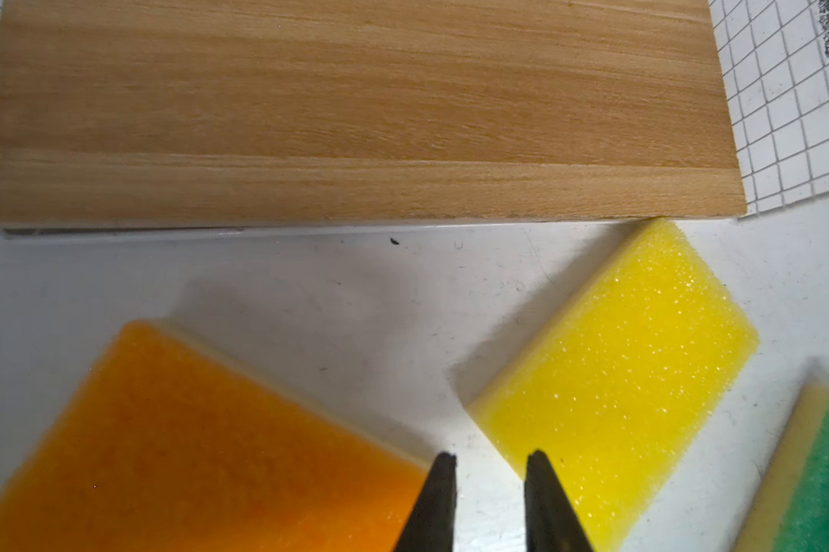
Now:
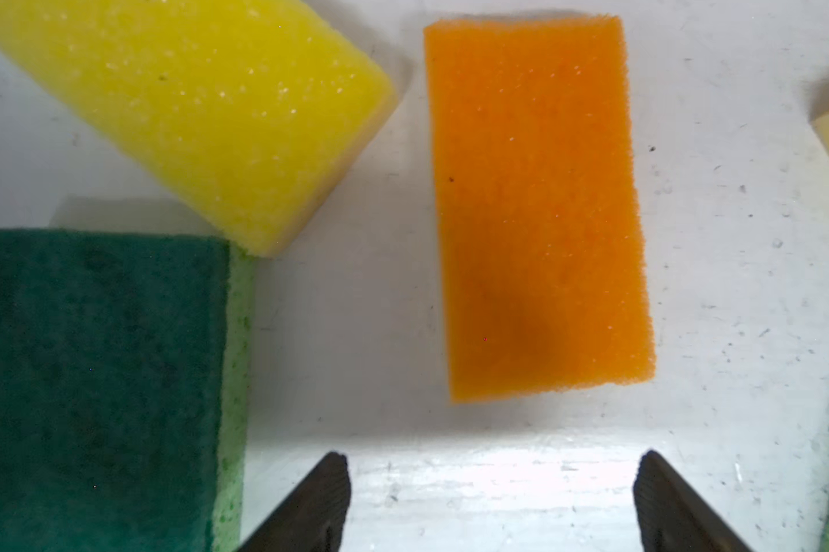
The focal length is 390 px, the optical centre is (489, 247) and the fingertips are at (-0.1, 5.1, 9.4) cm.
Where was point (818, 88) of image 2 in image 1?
[473, 368]
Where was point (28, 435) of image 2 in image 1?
out of view
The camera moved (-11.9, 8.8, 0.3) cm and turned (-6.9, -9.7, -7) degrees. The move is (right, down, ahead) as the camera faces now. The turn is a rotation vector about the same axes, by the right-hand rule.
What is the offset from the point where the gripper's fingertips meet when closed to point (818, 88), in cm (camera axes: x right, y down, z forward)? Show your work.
In image 1: (473, 368)
Lens distortion: small
Without the rotation = (473, 368) rotated by (6.9, 9.7, 7) degrees = (527, 320)
Shift in x = 527 - 818 = -291 px
Pixels from centre = 527 - 489 = 38 px
Depth = (focal length * move right - pixels from centre * move ahead) / shift = (390 * (-11.9) - 38 * 0.3) / (-291) = (-4641 - 11.4) / (-291) = -4652.4 / (-291) = 16.0 cm
Right of the camera ~ 13.6 cm
Down from the camera ~ -6.1 cm
Offset = (right, down, depth) - fingertips = (13.6, -6.1, 16.0) - (-0.1, 5.1, 9.4) = (13.7, -11.2, 6.6) cm
Between the fingers? no
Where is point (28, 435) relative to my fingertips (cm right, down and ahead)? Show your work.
In image 1: out of view, so can't triangulate
Depth ~ 11.0 cm
Right of the camera ~ -13.1 cm
Down from the camera ~ 5.0 cm
Offset = (right, down, depth) - fingertips = (-13.1, 5.0, 11.0) - (-0.1, 5.1, 9.4) = (-13.0, -0.1, 1.6) cm
Between the fingers? no
